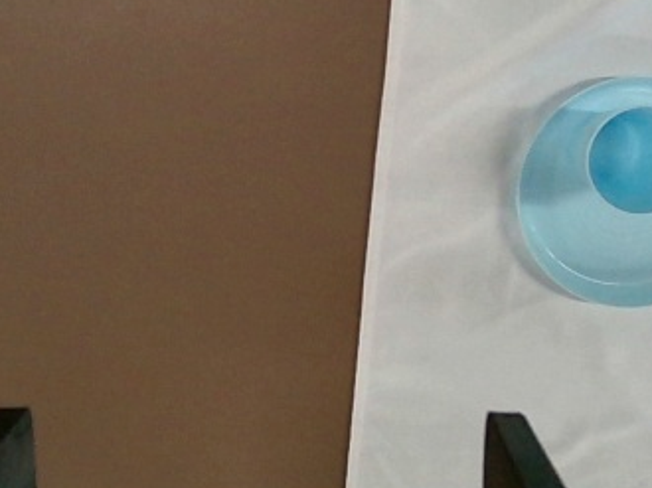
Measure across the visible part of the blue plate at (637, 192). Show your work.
Actual span ≈ 18.2 cm
Opposite edges: (636, 78), (636, 305)
Span in the image = 305 − 78 = 227 px
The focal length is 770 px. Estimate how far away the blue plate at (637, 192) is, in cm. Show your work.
Depth = focal length × actual span ÷ span in the image = 770 × 18.2 ÷ 227 = 61.7 cm
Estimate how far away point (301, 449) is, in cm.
65.4
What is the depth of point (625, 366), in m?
0.63
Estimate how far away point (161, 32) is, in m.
0.61
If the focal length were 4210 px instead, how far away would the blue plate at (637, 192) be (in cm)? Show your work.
Depth = focal length × actual span ÷ span in the image = 4210 × 18.2 ÷ 227 = 337.5 cm
